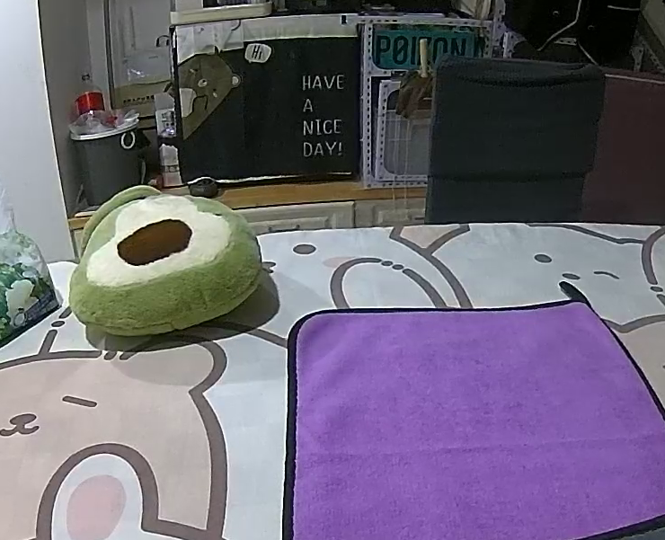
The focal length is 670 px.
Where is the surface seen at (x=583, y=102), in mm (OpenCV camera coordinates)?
(522, -385, 1361)

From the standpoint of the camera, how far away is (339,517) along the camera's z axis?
39.2 cm

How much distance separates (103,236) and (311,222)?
5.678ft

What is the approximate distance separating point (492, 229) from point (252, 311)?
315mm

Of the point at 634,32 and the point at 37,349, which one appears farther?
the point at 634,32

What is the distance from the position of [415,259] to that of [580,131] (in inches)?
34.00

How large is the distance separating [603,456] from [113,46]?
8.041ft

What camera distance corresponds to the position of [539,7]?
199.4 centimetres

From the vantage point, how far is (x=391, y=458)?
43.6cm

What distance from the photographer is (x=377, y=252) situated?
73.1cm

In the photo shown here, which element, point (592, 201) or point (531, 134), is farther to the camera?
point (592, 201)

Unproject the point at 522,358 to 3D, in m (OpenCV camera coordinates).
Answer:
(0.158, 0.072, 0.540)

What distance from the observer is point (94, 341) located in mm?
594

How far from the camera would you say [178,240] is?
57.7 cm

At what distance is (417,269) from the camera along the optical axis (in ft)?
2.271

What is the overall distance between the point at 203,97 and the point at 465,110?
1153mm

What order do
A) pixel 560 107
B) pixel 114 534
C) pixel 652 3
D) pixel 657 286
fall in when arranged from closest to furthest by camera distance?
1. pixel 114 534
2. pixel 657 286
3. pixel 560 107
4. pixel 652 3

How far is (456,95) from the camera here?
1306mm

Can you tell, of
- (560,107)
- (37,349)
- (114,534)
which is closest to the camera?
(114,534)

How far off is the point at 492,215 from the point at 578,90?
1.114 ft

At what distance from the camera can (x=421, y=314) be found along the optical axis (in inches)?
23.63

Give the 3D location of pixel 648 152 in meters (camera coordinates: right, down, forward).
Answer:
(1.012, -0.435, 2.033)

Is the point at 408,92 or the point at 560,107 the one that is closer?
the point at 560,107
